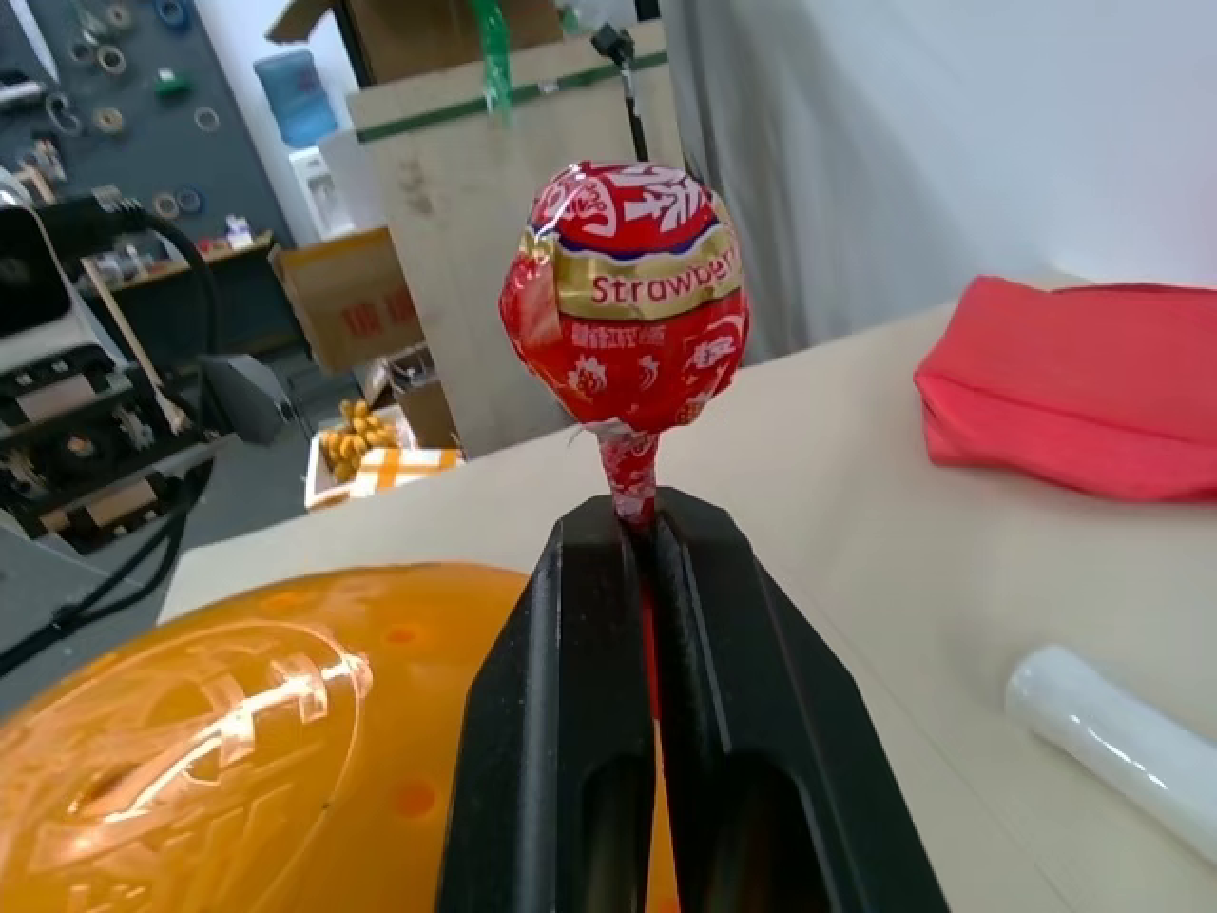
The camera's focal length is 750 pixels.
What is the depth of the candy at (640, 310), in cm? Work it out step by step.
Real size ≈ 3.0 cm
Opposite edges: (554, 176), (703, 408)
Apparent size = √((703 - 554)² + (408 - 176)²) = 276 px
Depth = focal length · real size / apparent size = 750 · 3.0 / 276 = 8.2 cm
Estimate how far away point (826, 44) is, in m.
0.85
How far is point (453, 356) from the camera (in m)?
0.97
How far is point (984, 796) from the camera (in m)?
0.28
